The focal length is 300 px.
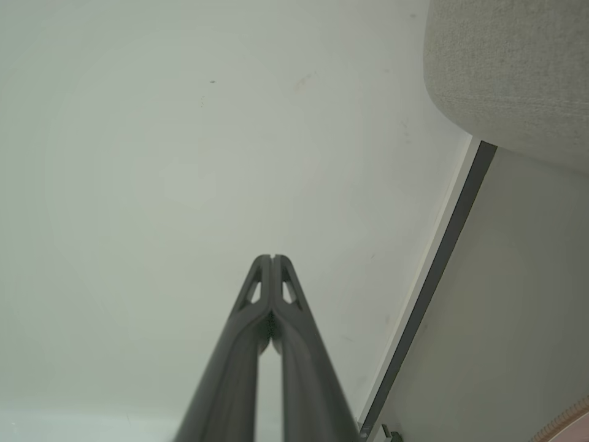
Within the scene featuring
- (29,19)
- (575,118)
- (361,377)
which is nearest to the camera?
(575,118)

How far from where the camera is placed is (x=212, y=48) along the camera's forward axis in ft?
1.74

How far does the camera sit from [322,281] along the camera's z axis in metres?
0.76

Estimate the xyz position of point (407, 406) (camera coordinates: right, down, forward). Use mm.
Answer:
(332, 542, 850)

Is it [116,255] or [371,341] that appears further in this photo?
[371,341]

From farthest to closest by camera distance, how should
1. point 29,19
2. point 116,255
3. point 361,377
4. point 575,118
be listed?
point 361,377
point 116,255
point 29,19
point 575,118

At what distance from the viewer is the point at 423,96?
23.76 inches

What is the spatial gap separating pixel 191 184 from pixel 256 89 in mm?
226

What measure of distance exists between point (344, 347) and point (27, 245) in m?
0.85

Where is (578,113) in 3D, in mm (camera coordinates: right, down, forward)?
(175, -67, 192)

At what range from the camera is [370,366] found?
0.91m

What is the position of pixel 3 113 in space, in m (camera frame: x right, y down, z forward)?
(-0.545, -0.205, 0.527)

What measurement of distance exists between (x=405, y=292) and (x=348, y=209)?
0.30 m

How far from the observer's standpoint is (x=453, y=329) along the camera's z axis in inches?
28.27

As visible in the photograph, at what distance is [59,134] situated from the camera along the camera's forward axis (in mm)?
555

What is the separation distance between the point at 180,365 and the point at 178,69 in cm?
76.0

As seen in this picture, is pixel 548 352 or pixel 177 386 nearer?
pixel 548 352

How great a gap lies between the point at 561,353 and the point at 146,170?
2.624 ft

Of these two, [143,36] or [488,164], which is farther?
[488,164]

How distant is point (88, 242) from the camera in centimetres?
64.8

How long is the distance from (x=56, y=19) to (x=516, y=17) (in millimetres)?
642

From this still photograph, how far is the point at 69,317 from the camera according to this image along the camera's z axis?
2.369 ft

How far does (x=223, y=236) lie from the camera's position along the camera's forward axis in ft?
2.22
